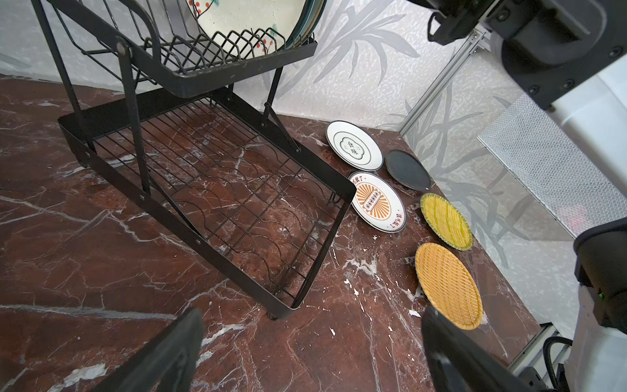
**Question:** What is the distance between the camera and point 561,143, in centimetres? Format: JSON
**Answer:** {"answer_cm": 55.7}

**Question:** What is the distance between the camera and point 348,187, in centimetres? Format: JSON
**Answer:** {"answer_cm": 48.6}

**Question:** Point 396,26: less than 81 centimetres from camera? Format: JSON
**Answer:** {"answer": true}

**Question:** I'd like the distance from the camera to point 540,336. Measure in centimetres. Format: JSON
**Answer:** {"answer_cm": 54.5}

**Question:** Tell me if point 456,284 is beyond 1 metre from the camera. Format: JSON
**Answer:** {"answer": false}

